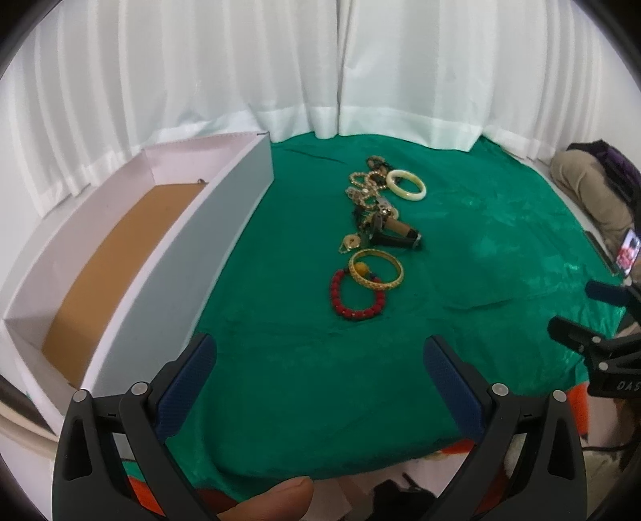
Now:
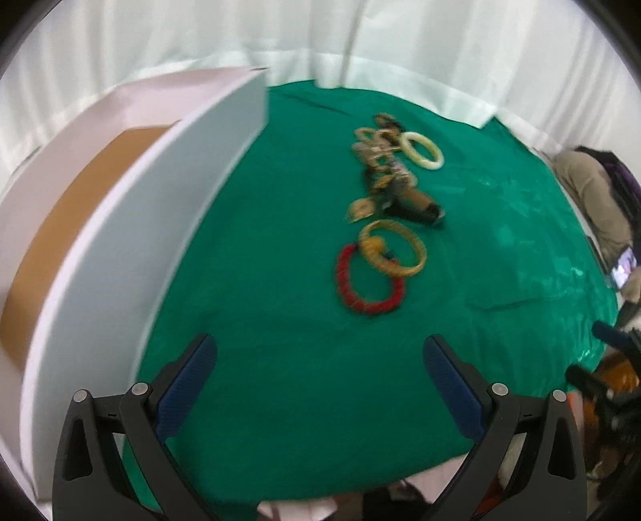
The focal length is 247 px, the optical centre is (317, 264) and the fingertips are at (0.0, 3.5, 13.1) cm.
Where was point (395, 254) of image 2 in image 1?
[377, 274]
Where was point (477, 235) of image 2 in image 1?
[456, 250]
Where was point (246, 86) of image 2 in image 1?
[255, 149]
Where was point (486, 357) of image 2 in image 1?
[465, 351]
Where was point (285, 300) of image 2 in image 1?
[291, 313]
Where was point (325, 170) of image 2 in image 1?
[323, 213]
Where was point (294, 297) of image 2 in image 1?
[298, 311]
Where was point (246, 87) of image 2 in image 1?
[255, 150]
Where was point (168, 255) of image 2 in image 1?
[203, 286]
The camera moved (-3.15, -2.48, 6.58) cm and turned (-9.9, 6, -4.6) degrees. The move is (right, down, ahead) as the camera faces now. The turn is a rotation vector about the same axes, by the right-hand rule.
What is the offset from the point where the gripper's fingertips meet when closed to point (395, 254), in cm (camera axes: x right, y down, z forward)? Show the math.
Same point in image 1: (377, 274)
Lens distortion: small
Without the rotation = (377, 274) rotated by (9.9, -6, 4.6) degrees = (351, 235)
Disparity in x = 351 − 395 = -44 px
Pixels from centre = 351 − 317 = 34 px
Depth = (focal length × move right − pixels from centre × move ahead) / disparity = (247 × (-3.15) − 34 × 6.58) / (-44) = (-778.05 − 223.72) / (-44) = -1001.77 / (-44) = 22.8 cm
Right of the camera ≈ 7.5 cm
Down from the camera ≈ -1.0 cm
From the fingertips = (right, down, depth) − fingertips = (7.5, -1.0, 22.8) − (0.0, 3.5, 13.1) = (7.5, -4.5, 9.7) cm
Between the fingers? no
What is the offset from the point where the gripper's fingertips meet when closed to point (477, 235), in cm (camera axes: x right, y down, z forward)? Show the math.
Same point in image 1: (456, 250)
Lens distortion: too large to triangulate
Estimated depth ≈ 26.5 cm
Right of the camera ≈ 20.4 cm
Down from the camera ≈ -3.8 cm
From the fingertips = (right, down, depth) − fingertips = (20.4, -3.8, 26.5) − (0.0, 3.5, 13.1) = (20.4, -7.3, 13.4) cm
Between the fingers? no
